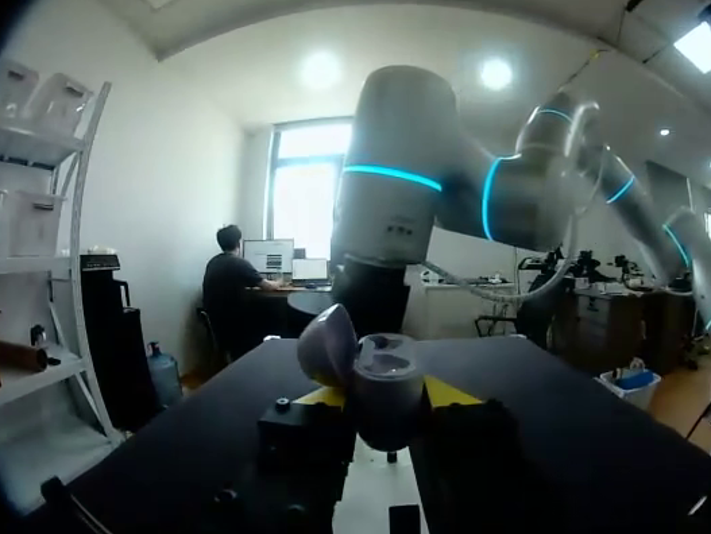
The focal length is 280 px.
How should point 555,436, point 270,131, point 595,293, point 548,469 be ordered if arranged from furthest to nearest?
1. point 270,131
2. point 595,293
3. point 555,436
4. point 548,469

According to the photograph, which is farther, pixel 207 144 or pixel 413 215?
pixel 207 144

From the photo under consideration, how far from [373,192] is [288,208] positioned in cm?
299.8

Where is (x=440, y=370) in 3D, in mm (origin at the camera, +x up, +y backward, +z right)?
(-192, -485, 154)

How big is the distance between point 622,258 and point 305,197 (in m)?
3.213

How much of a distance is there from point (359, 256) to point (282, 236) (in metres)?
2.959

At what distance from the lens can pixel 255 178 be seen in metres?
3.080

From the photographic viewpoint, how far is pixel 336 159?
2.978m

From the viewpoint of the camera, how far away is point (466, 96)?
7.545 feet

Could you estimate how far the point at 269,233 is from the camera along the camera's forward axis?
3.111 metres

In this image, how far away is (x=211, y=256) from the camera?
2.513 metres

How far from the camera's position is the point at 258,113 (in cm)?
270.1

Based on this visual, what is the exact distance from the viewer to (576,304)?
1459 millimetres

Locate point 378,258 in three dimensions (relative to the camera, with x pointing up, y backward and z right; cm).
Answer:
(0.8, -24.6, 2.0)

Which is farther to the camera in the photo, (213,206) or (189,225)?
(213,206)

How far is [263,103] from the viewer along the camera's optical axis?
250.3 centimetres

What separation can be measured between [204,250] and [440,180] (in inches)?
103.82
